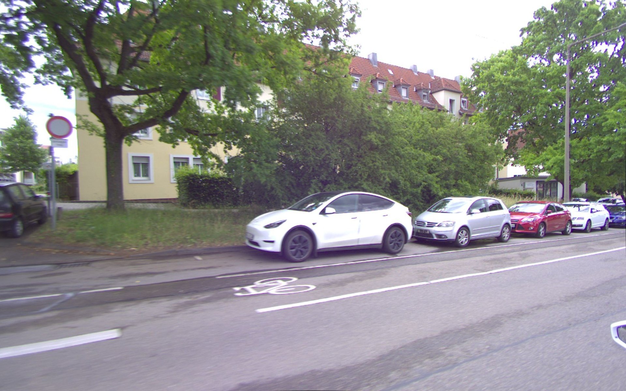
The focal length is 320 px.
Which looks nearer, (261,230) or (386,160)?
(261,230)

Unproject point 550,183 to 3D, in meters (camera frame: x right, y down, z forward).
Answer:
(33.35, -2.01, 45.50)

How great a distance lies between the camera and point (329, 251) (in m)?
8.48

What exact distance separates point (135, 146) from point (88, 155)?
268cm

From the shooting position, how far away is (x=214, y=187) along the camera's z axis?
1843 cm

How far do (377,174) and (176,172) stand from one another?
11.9m

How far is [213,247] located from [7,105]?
45.5 ft

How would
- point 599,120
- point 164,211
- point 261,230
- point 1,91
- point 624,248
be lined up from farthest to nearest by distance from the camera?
point 599,120 > point 1,91 > point 164,211 > point 624,248 > point 261,230

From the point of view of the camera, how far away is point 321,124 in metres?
12.4

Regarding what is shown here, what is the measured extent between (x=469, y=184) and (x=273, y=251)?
40.8ft

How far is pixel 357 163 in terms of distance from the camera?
39.5 feet

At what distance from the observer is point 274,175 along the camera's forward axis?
12442mm

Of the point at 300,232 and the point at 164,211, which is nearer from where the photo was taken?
the point at 300,232

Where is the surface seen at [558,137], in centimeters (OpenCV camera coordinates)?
(1863, -444, 2460)

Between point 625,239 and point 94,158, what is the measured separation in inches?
1066

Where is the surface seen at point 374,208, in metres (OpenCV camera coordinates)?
(1.56, 0.26, 8.46)

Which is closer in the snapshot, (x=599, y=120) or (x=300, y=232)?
(x=300, y=232)

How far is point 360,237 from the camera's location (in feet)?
26.7

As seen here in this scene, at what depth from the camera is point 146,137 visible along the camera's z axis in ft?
70.6

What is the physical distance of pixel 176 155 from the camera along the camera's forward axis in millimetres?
22494

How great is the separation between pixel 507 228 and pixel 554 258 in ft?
12.2

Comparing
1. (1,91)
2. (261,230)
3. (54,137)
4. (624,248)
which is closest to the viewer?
(261,230)

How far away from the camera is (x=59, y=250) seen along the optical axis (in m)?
7.59
